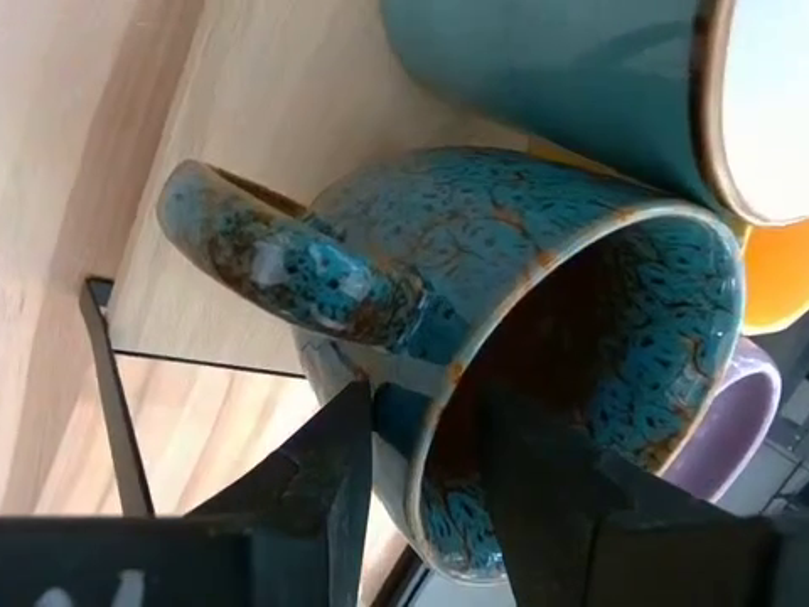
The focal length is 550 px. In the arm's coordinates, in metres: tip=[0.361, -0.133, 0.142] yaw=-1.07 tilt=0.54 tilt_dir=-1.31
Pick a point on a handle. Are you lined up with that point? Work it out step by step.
Handle: at (233, 225)
Where the gripper would land: (220, 205)
Gap right in the image ≈ -0.032 m, after correcting for the viewing angle (in raw pixels, the point is right of the landing spot)
Gap up in the image ≈ 0.038 m, after correcting for the viewing angle (in raw pixels, the point is below the landing spot)
Image right, in the arm's axes = (cos(yaw), sin(yaw)) = (cos(-1.07), sin(-1.07)) = (0.480, -0.877)
Image up, in the arm's axes = (-sin(yaw), cos(yaw)) = (0.877, 0.480)
Move = gap right * image right + gap up * image up = -0.032 * (0.480, -0.877) + 0.038 * (0.877, 0.480) = (0.018, 0.046) m
Target = tip + move = (0.361, -0.133) + (0.018, 0.046) = (0.379, -0.087) m
Distance to move = sqrt(0.018^2 + 0.046^2) = 0.049 m
Lined up (within 0.02 m)? 0.049 >= 0.02, so no
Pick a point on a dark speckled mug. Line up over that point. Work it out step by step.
Dark speckled mug: at (479, 268)
Where the gripper would land: (220, 205)
Gap right in the image ≈ 0.008 m
Gap up in the image ≈ 0.027 m, after correcting for the viewing angle (in raw pixels, the point is below the landing spot)
Image right, in the arm's axes = (cos(yaw), sin(yaw)) = (cos(-1.07), sin(-1.07)) = (0.480, -0.877)
Image up, in the arm's axes = (-sin(yaw), cos(yaw)) = (0.877, 0.480)
Move = gap right * image right + gap up * image up = 0.008 * (0.480, -0.877) + 0.027 * (0.877, 0.480) = (0.028, 0.006) m
Target = tip + move = (0.361, -0.133) + (0.028, 0.006) = (0.389, -0.127) m
Distance to move = sqrt(0.028^2 + 0.006^2) = 0.029 m
Already lined up (within 0.02 m)? 0.029 >= 0.02, so no
